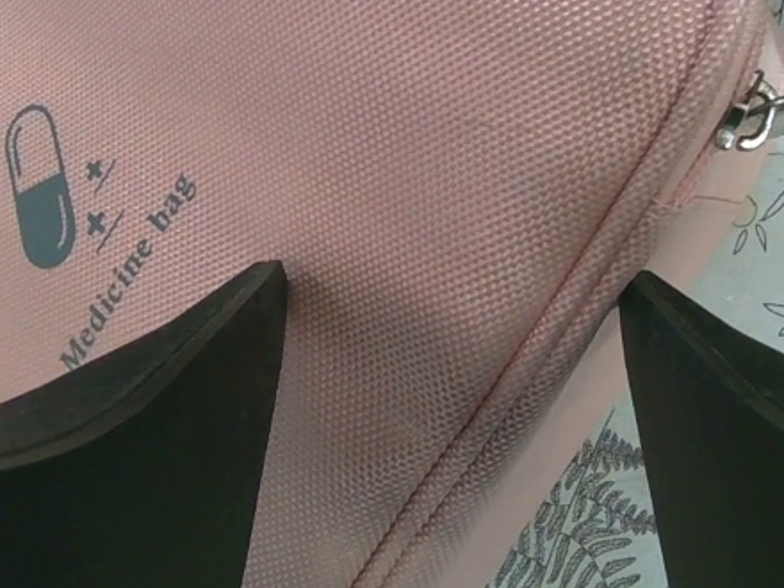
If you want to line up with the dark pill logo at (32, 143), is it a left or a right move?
left
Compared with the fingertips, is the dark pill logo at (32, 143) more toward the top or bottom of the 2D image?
top
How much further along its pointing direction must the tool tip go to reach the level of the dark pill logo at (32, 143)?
3.8 centimetres
